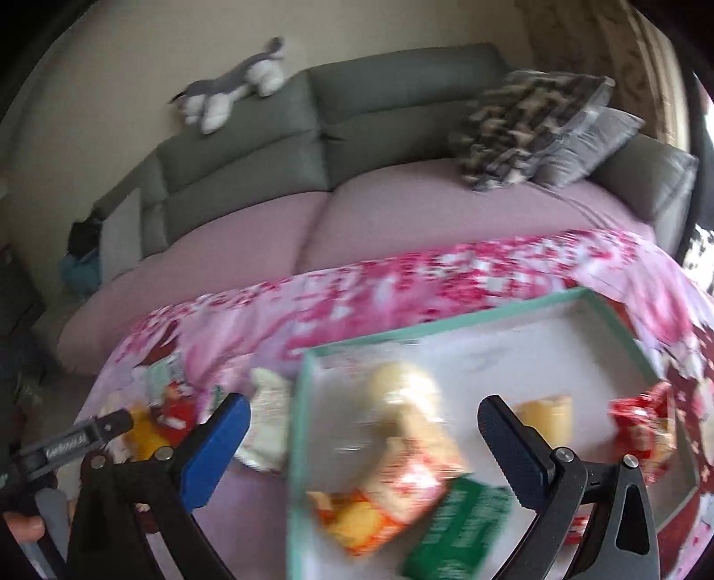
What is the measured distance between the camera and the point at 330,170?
2.831ft

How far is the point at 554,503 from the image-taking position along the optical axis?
0.043 m

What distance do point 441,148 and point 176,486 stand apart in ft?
3.124

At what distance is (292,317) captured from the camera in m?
0.332

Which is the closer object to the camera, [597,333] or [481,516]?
[481,516]

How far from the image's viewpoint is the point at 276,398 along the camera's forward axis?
21.1 cm

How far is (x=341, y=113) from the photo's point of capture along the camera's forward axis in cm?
79.8

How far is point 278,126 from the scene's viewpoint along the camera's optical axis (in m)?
0.809

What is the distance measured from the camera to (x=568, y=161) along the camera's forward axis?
38.0 cm

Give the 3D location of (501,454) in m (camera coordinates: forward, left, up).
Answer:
(0.080, -0.050, -0.050)

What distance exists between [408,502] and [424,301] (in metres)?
0.208

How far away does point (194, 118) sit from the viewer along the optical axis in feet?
2.729

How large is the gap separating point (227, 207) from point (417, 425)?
1.029 m

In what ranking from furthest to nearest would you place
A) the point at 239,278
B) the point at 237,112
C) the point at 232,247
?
1. the point at 237,112
2. the point at 232,247
3. the point at 239,278

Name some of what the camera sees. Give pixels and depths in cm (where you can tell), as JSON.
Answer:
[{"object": "checked cushion", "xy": [522, 124], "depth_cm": 36.3}, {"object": "green packet", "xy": [464, 531], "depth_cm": 11.1}, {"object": "plush toy", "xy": [236, 84]}, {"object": "red-and-white packet", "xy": [410, 481], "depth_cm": 13.2}, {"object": "red wrapper", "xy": [643, 423]}, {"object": "round pale bun", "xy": [401, 383], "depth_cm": 17.8}]

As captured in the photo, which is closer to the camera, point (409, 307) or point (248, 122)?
point (409, 307)

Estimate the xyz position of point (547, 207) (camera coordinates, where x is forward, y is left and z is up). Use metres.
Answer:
(0.383, -0.332, 0.192)

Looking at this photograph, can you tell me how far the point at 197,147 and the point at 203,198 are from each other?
25.2 cm
